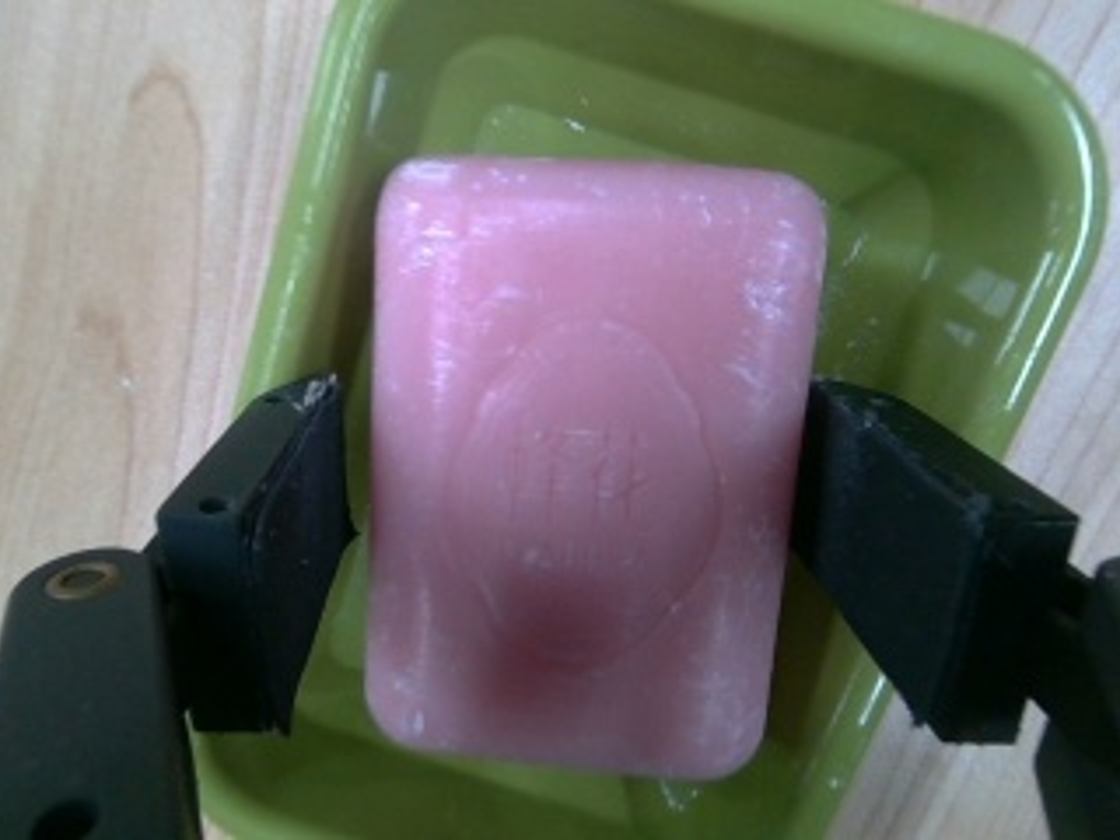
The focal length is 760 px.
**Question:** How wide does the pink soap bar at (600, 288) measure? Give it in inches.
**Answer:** I'd say 1.8 inches.

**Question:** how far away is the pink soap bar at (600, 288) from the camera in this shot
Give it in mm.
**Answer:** Looks like 75 millimeters.

